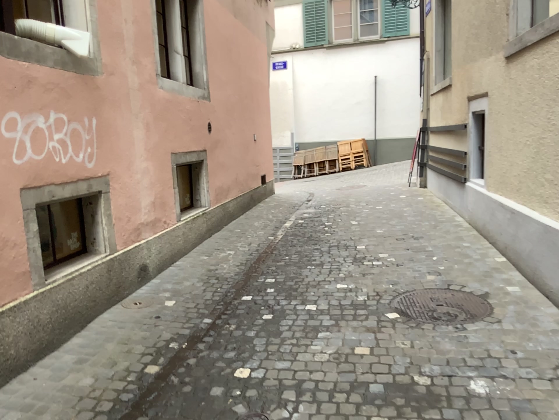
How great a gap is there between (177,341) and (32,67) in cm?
207

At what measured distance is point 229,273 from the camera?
4.72m

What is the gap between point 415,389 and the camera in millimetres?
2479

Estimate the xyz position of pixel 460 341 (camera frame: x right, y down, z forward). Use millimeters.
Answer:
(1190, 837, 2961)

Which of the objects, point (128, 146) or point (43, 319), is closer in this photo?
point (43, 319)

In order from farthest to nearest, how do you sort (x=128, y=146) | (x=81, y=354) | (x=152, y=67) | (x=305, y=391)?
(x=152, y=67) > (x=128, y=146) > (x=81, y=354) > (x=305, y=391)

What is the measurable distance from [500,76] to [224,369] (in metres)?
4.10

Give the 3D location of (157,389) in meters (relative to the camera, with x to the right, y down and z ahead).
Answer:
(-0.68, 1.03, 2.67)

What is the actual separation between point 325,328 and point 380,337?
1.31 ft

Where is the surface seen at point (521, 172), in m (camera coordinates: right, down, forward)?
(2.12, -0.32, 3.97)

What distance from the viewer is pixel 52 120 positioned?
3.20 meters

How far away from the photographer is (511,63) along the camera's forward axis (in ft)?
14.4

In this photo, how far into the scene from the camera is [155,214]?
4824 mm

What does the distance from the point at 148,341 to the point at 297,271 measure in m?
1.80

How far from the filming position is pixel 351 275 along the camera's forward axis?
4.39 metres

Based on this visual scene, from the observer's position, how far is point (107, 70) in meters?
3.95

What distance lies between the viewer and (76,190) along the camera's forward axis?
342 centimetres

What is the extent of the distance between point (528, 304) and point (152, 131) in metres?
3.77

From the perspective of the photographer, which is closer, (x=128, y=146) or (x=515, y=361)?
(x=515, y=361)

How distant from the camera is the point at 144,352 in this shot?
3.11m

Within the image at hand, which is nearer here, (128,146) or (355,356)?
(355,356)

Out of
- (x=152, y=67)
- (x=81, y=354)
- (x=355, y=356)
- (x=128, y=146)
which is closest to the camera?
(x=355, y=356)

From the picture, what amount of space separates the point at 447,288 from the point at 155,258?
2828 millimetres
